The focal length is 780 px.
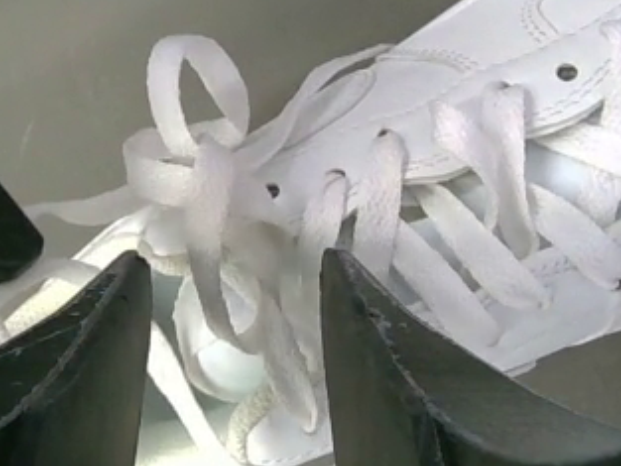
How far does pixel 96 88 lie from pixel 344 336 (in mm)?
230

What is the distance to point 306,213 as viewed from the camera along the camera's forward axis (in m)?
0.16

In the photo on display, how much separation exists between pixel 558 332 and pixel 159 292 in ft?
0.27

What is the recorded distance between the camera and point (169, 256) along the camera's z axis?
159mm

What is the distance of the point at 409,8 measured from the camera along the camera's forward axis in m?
0.25

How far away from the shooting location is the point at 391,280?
0.16 metres

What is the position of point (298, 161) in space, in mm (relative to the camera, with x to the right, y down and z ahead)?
(-3, -15, 166)

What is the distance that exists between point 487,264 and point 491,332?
0.043 ft

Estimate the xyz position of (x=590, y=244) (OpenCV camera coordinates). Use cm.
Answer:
(5.1, 0.2, 14.7)

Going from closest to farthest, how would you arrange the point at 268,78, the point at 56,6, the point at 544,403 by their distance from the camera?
the point at 544,403, the point at 268,78, the point at 56,6

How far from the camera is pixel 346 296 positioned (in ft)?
0.40

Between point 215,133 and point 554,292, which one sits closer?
point 554,292

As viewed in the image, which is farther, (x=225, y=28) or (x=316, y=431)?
(x=225, y=28)

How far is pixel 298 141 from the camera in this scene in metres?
0.17

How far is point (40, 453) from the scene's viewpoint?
0.224 feet

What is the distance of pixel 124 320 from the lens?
113 millimetres

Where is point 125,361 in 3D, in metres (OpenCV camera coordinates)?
(-0.027, 0.019, 0.115)

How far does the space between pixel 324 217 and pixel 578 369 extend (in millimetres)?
120

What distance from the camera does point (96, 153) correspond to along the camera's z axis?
319 mm

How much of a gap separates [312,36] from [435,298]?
0.14 m

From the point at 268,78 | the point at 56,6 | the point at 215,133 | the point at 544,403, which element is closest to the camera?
the point at 544,403

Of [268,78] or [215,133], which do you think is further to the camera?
[268,78]

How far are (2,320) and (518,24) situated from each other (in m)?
0.13
